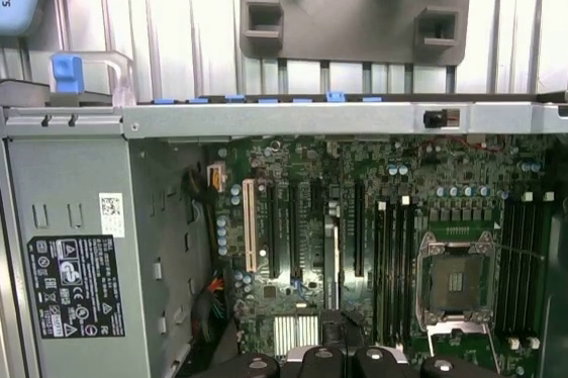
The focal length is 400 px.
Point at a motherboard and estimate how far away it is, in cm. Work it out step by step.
Location: (411, 233)
Opposite edges: (226, 260), (545, 260)
Span in the image = 545 − 226 = 319 px
Real span ≈ 31.1 cm
Depth = focal length × real span ÷ span in the image = 400 × 31.1 ÷ 319 = 39.0 cm
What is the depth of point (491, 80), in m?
0.379
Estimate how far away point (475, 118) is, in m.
0.217
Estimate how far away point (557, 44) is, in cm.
37.4
